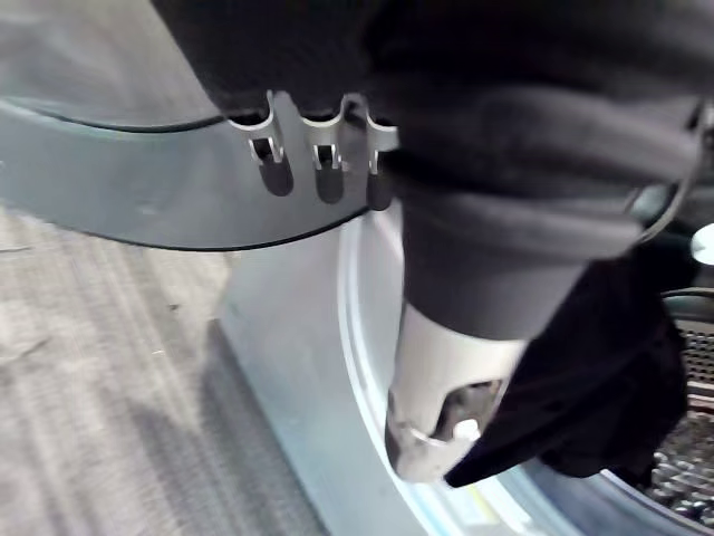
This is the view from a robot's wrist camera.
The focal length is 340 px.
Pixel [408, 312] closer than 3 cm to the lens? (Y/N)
N.
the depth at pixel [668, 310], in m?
0.166 m.
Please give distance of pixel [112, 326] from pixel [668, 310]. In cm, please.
46.2 cm.
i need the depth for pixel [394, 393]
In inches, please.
2.9 in.
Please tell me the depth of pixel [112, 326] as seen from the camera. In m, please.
0.357 m.
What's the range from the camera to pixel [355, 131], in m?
0.117 m.
